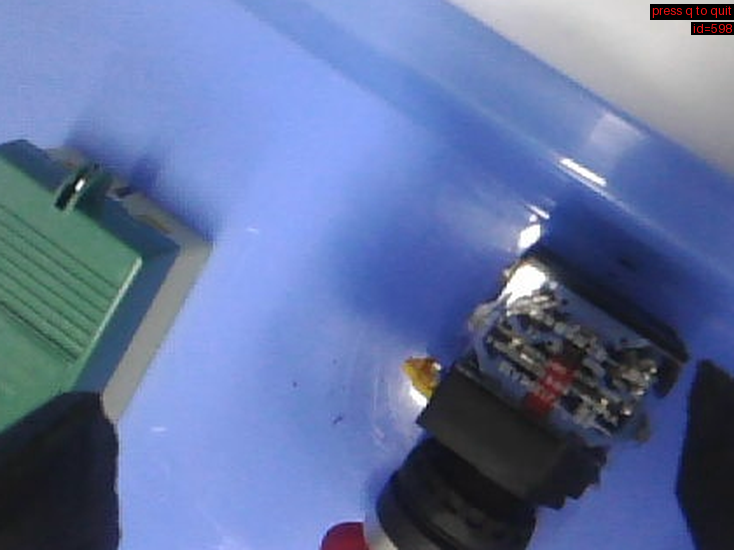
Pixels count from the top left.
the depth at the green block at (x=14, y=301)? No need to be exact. 19 cm
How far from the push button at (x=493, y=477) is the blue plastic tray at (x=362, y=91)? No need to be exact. 9 cm
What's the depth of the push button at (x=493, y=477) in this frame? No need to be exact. 16 cm
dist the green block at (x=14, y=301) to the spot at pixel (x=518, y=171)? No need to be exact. 11 cm
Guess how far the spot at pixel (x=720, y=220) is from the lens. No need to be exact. 15 cm
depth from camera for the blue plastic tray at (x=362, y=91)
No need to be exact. 19 cm
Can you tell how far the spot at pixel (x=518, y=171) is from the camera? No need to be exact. 18 cm
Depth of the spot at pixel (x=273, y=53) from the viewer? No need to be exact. 19 cm
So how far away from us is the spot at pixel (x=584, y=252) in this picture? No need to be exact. 18 cm
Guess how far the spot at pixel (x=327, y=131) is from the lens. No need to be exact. 19 cm
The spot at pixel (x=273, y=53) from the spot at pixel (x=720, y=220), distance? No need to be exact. 10 cm
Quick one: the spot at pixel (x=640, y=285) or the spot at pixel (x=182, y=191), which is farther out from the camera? The spot at pixel (x=182, y=191)
